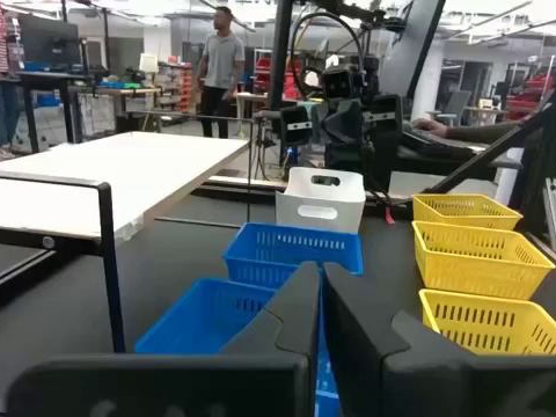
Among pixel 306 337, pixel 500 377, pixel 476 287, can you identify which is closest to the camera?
pixel 500 377

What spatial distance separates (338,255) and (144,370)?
489 mm

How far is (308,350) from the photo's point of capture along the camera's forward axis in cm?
5.9

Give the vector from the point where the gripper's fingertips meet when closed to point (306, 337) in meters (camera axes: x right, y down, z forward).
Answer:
(-0.008, 0.002, -0.046)

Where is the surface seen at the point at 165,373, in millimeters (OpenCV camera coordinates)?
(-11, 15, 35)

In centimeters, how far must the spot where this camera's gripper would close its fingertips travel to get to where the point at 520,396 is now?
7.5

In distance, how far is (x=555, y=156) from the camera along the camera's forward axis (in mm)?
657

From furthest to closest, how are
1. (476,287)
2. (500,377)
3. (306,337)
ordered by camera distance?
(476,287) → (306,337) → (500,377)

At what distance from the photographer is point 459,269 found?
50.2 cm

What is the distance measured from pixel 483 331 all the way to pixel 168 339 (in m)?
0.318

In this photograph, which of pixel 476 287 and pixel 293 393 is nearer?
pixel 293 393

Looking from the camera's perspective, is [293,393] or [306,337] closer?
[293,393]

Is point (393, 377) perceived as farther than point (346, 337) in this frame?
No

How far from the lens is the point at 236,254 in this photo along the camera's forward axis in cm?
46.2

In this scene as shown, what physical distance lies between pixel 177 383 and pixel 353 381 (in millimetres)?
49

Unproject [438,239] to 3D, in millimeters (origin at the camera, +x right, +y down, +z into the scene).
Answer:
(265, 51, 610)

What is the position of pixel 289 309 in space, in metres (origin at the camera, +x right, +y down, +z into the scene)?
(0.002, 0.020, 0.074)

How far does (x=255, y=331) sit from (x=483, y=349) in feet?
1.350

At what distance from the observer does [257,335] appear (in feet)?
0.210

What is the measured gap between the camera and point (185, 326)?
0.357 m

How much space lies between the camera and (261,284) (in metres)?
0.433

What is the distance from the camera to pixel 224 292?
38.9 cm

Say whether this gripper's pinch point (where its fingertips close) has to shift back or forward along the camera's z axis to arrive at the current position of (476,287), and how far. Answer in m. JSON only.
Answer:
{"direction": "forward", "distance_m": 0.395}

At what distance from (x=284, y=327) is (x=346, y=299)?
0.062 ft

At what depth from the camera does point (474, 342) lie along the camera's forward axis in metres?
0.388
